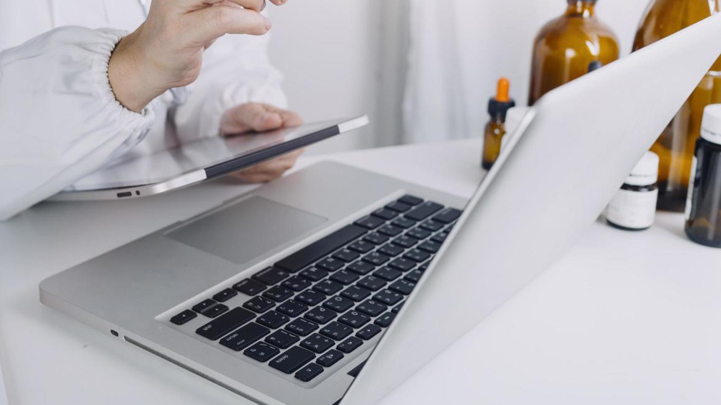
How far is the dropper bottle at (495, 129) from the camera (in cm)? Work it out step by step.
Edge pixels: (509, 80), (481, 167)
Physical size ≈ 10.9 cm
Size in the image = √((509 - 481)² + (167 - 80)²) = 91 px
Focal length ≈ 820 px
Distance = focal length · physical size / size in the image = 820 · 10.9 / 91 = 98.2 cm
